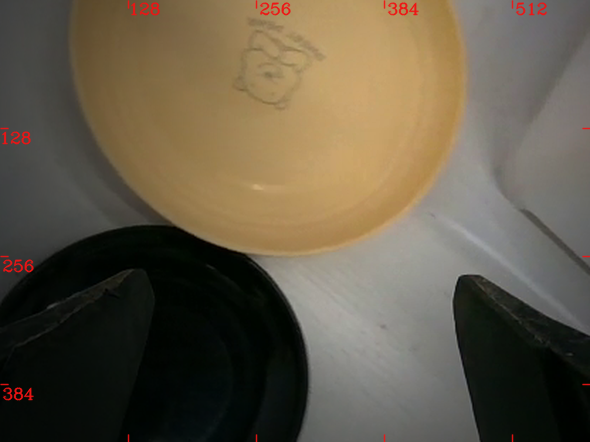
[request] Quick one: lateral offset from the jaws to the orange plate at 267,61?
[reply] Measured left/right from the fingertips, the orange plate at 267,61 sits 0.9 in left.
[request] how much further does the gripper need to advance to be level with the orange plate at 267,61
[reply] The along-axis distance from the fingertips to the orange plate at 267,61 works out to 6.7 in.
